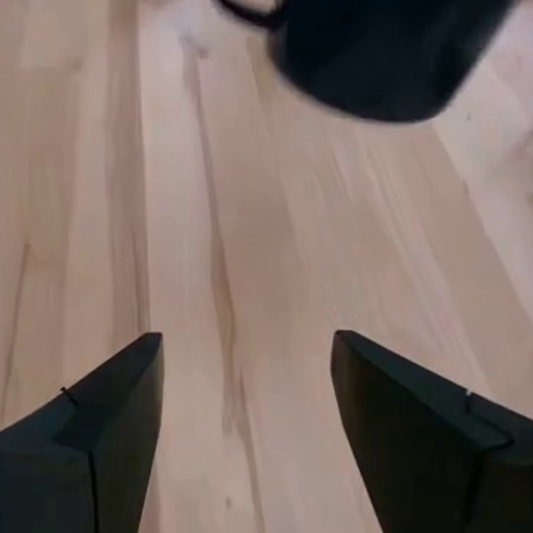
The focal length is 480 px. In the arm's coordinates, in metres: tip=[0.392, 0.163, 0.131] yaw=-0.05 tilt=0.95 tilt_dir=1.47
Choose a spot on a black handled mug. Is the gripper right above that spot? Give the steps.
Black handled mug: pixel (381, 57)
Going straight down, the gripper lands at: (200, 471)
Offset right in the image ≈ 0.055 m
Offset up in the image ≈ 0.116 m
Image right, in the arm's axes = (cos(yaw), sin(yaw)) = (cos(-0.05), sin(-0.05)) = (0.999, -0.050)
Image up, in the arm's axes = (-sin(yaw), cos(yaw)) = (0.050, 0.999)
Move = offset right · image right + offset up · image up = 0.055 · (0.999, -0.050) + 0.116 · (0.050, 0.999) = (0.061, 0.113) m
Goal = tip + move = (0.392, 0.163) + (0.061, 0.113) = (0.453, 0.276) m
Distance to move = √(0.061² + 0.113²) = 0.128 m
Lined up (within 0.02 m)? 0.128 ≥ 0.02, so no
